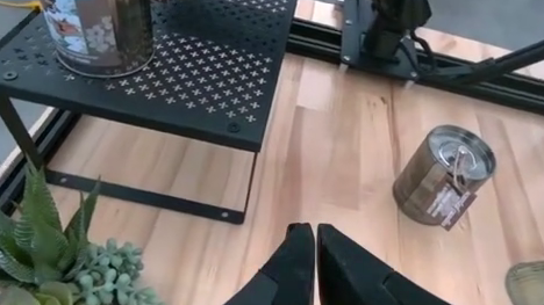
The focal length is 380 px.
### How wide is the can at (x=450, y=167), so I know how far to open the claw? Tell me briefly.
Best guess: 0.075 m.

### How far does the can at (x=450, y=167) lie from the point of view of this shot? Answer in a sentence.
I'd say 0.369 m.

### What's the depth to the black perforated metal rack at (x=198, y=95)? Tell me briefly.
Estimated at 0.303 m.

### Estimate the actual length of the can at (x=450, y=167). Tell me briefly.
Around 0.112 m, longest side.

